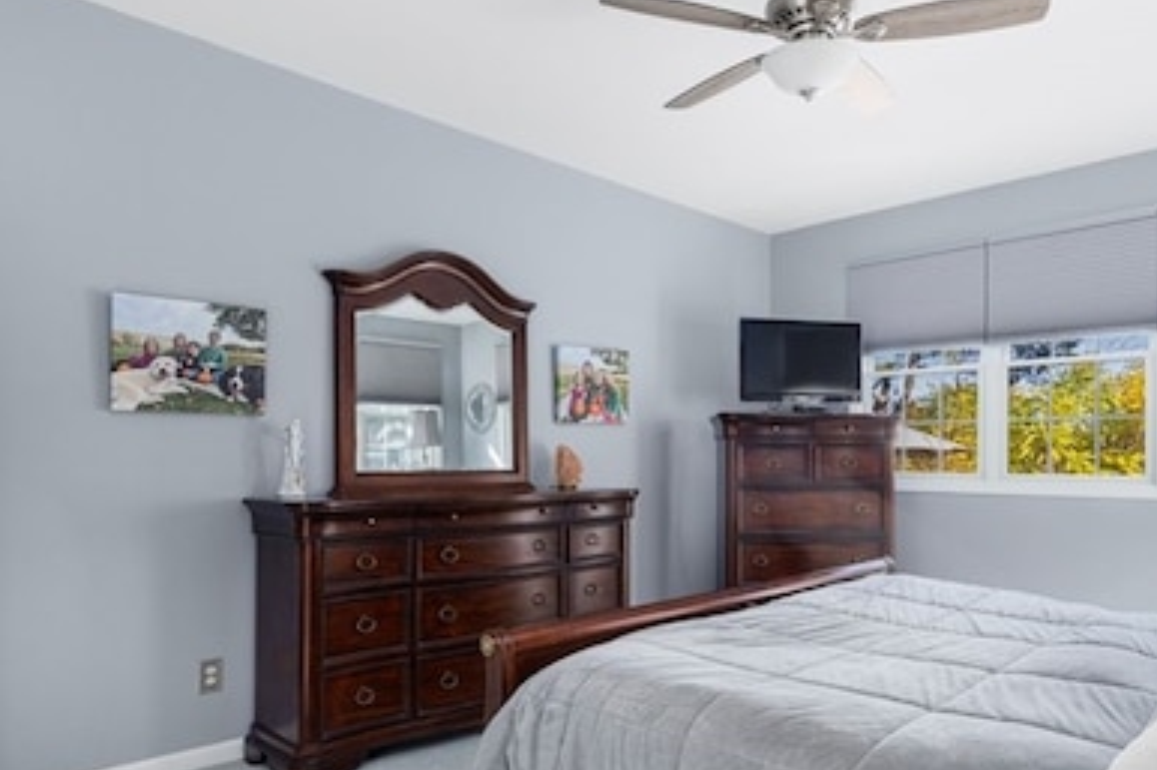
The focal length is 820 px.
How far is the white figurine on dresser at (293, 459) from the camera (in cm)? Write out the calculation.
Endpoints: (291, 419), (291, 500)
True size: about 31.9 cm
Size in pixels = 500 - 419 = 81 px
Depth = focal length * true size / size in pixels = 820 * 31.9 / 81 = 322.9 cm
